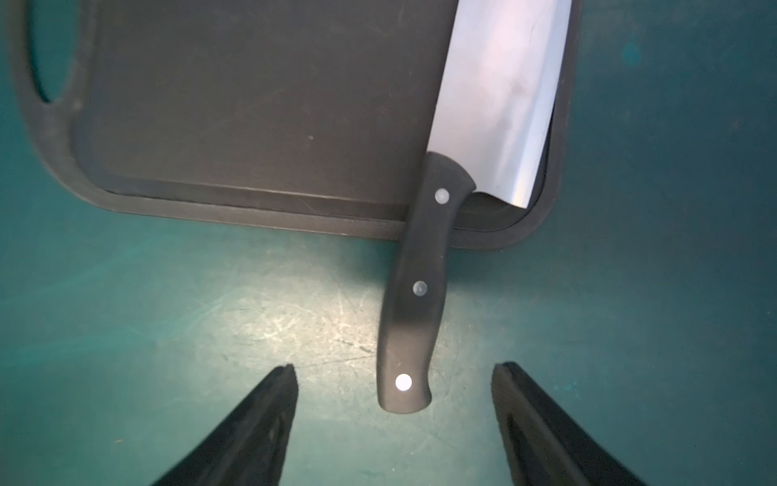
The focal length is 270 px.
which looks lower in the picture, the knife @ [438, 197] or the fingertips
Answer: the fingertips
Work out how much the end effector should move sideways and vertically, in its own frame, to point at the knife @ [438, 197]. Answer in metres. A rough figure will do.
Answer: 0.02 m right, then 0.04 m up
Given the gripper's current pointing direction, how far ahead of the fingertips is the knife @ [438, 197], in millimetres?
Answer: 79 mm
